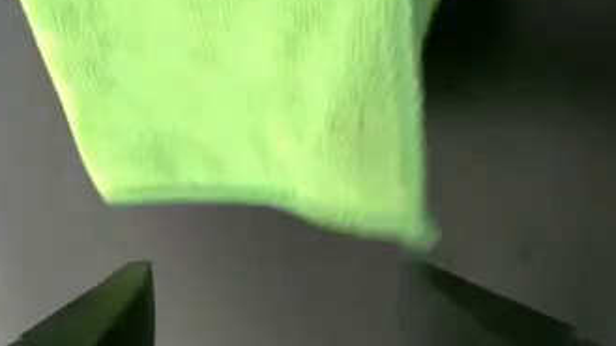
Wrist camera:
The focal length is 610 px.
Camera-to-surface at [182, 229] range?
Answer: 23 centimetres.
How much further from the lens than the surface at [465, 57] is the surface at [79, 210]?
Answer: 11 centimetres.
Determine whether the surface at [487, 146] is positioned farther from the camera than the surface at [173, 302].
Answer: No.
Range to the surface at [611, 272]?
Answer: 16 centimetres.
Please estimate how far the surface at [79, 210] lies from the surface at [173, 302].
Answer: 6 centimetres.
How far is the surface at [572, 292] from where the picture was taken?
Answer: 17 centimetres.
